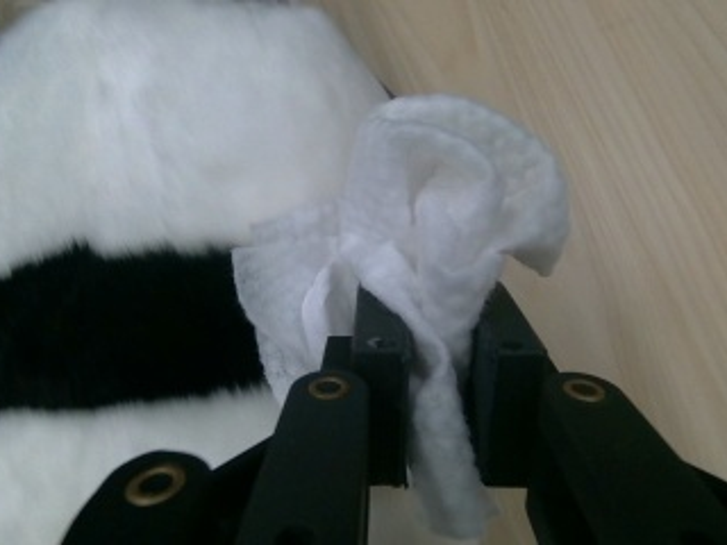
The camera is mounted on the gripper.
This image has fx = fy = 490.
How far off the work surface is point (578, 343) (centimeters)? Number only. 0.0
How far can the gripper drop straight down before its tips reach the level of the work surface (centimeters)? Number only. 9.5
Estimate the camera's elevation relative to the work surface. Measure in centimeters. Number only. 20.4
